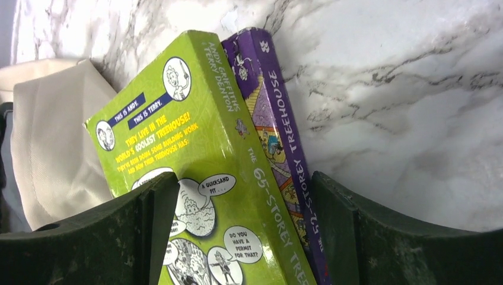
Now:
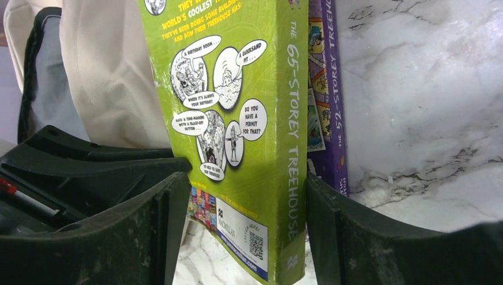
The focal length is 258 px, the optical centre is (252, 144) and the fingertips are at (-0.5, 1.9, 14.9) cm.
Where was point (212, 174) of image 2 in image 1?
out of view
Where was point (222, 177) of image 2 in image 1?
out of view
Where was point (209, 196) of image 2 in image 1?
out of view
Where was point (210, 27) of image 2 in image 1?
[158, 159]
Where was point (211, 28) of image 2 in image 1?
[159, 160]
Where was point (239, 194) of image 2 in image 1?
out of view
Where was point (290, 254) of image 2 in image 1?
out of view
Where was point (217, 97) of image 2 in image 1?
[184, 225]
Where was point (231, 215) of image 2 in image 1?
out of view
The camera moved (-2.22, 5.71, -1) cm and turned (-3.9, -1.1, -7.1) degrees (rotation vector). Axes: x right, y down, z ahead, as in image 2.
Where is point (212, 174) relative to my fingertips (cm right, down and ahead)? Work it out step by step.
Match in image 1: out of view, so can't triangulate
Depth by eye ≈ 17.5 cm
Right of the camera = (x - centre x) · depth / focal length = (212 - 252) · 17.5 / 258 = -2.7 cm
Down from the camera = (y - centre y) · depth / focal length = (174 - 144) · 17.5 / 258 = 2.0 cm
Offset = (right, down, depth) - fingertips = (-2.7, 2.0, 17.5) - (-0.5, 1.9, 14.9) = (-2.2, 0.1, 2.6) cm
Is that point where the fingertips would close? no
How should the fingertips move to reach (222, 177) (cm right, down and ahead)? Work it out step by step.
Match in image 1: out of view, so can't triangulate
Depth by eye ≈ 16.3 cm
Right of the camera = (x - centre x) · depth / focal length = (222 - 252) · 16.3 / 258 = -1.9 cm
Down from the camera = (y - centre y) · depth / focal length = (177 - 144) · 16.3 / 258 = 2.1 cm
Offset = (right, down, depth) - fingertips = (-1.9, 2.1, 16.3) - (-0.5, 1.9, 14.9) = (-1.4, 0.2, 1.4) cm
Is that point where the fingertips would close? maybe
